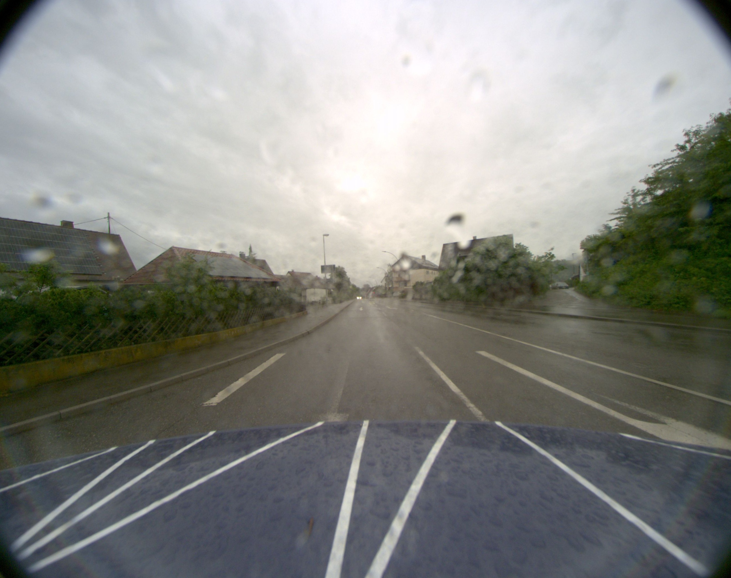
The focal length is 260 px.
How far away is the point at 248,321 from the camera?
9778mm

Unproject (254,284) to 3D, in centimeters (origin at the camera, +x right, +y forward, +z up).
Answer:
(-808, 1846, 56)

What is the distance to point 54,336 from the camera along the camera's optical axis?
5.05 meters

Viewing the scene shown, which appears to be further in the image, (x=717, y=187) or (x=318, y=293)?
(x=318, y=293)

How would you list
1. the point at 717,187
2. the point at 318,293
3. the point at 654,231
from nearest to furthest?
the point at 717,187, the point at 654,231, the point at 318,293

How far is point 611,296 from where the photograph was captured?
14.7 m

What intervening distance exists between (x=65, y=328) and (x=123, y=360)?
1165mm

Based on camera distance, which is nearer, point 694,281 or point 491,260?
point 694,281

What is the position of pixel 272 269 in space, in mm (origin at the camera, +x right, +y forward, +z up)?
(-20150, 54759, 4749)

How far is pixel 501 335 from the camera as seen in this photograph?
8671 millimetres

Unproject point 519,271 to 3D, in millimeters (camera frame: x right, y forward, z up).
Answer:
(11677, 19671, 1590)

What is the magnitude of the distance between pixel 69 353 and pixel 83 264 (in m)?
24.4

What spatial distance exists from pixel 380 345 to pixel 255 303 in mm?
5921

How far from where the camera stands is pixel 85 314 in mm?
5480

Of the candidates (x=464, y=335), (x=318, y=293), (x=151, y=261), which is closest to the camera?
(x=464, y=335)

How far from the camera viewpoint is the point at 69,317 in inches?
206

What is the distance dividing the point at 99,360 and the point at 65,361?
1.55ft

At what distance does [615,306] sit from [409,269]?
181 feet

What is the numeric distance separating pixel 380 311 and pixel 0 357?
1799 cm

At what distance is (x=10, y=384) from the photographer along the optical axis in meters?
4.38

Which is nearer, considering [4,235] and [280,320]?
[280,320]

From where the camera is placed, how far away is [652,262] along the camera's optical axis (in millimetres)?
14599

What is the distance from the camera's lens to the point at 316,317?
15.9 m
